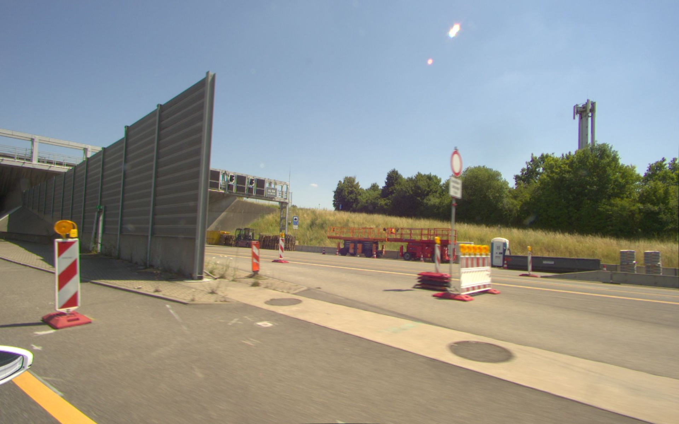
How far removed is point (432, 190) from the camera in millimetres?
67031

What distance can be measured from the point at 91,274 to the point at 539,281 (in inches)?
651

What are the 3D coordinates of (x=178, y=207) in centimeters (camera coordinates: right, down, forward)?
(-520, -35, 1119)

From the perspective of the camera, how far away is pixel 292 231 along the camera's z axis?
51.7 meters

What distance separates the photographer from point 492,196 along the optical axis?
53.1 m

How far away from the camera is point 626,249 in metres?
28.1

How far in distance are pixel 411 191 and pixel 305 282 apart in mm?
58677

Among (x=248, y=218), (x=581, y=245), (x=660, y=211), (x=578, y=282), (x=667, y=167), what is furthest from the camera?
(x=248, y=218)

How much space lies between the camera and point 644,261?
2626 cm

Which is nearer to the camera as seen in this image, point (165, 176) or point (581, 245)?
point (165, 176)

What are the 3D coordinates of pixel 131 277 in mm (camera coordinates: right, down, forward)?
(-5744, 1570, 9575)

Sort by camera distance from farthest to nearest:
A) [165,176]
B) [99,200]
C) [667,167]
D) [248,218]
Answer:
[248,218], [667,167], [99,200], [165,176]

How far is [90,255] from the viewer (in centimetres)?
1516

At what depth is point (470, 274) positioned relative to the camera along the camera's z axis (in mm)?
8755

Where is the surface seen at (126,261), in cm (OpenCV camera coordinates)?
(-830, 163, 1354)

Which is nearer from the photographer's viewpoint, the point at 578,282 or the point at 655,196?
the point at 578,282

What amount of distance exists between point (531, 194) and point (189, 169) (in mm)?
51803

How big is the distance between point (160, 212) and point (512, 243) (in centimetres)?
3134

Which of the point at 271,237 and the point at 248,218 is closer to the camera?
the point at 271,237

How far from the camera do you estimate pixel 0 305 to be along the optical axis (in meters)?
6.34

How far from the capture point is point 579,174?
46813 millimetres

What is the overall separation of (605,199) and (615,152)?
5700 mm

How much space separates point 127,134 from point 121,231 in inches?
164
